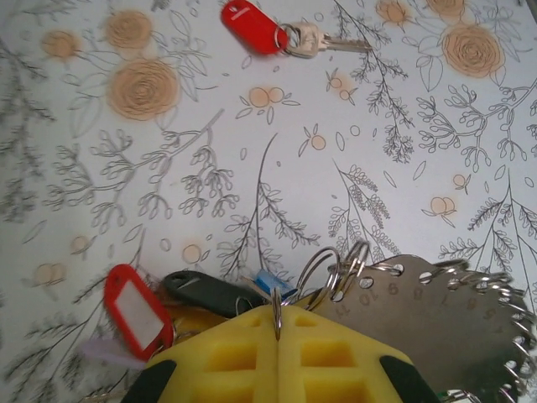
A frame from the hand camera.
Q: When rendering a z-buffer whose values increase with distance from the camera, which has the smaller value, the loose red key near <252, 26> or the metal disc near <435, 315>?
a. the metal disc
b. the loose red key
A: a
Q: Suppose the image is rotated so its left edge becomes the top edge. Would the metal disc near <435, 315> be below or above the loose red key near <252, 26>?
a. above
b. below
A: b
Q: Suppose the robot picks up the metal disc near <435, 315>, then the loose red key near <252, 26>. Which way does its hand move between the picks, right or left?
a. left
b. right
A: a
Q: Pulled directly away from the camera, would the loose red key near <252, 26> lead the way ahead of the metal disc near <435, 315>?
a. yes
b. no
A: a
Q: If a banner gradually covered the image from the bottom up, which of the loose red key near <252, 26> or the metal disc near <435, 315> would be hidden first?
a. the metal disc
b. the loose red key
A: a
